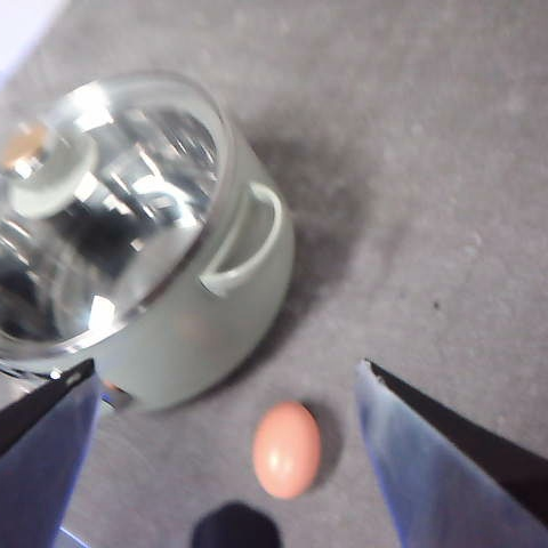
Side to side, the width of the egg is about 0.042 m.
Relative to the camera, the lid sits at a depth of 0.445 m.
